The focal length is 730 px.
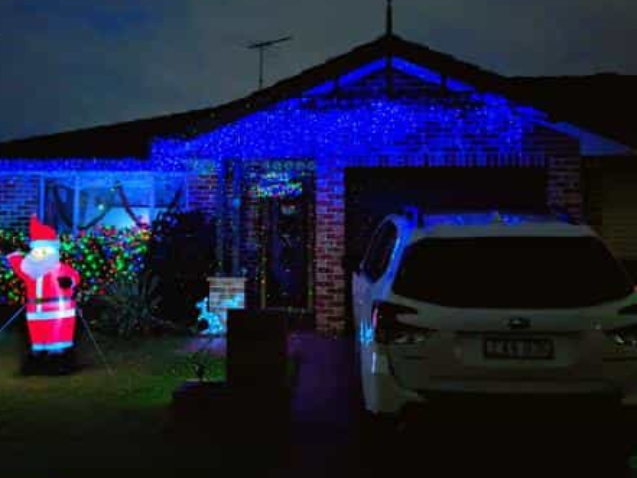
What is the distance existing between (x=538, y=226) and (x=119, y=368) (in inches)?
203

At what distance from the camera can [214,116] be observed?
9822 mm

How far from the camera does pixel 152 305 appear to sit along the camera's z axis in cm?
1075

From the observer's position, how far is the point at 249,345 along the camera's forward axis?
20.9 feet

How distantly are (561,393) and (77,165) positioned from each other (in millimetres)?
9730

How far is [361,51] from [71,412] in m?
6.10

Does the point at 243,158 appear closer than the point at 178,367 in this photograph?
No

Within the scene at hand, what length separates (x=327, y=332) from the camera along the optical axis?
34.4ft

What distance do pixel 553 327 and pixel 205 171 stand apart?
853 centimetres

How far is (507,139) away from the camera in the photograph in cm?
1030

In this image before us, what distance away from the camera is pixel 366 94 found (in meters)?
10.5

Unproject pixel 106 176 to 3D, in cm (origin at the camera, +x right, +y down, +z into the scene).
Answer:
(-392, -115, 1317)

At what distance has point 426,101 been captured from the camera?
392 inches

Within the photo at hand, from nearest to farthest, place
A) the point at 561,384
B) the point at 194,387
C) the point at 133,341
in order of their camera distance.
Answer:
the point at 561,384 → the point at 194,387 → the point at 133,341

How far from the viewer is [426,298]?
469cm

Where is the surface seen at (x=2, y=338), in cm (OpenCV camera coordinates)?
(-459, 145, 1028)

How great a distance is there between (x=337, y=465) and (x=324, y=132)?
6.16 metres

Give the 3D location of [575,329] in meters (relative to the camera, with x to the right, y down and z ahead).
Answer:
(1.56, 0.55, 4.58)

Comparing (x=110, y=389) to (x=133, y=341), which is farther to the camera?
(x=133, y=341)

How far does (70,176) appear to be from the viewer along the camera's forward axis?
13.1 meters

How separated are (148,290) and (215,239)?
1.42 metres

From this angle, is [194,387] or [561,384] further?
[194,387]

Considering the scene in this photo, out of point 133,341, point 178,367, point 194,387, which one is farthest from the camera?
point 133,341
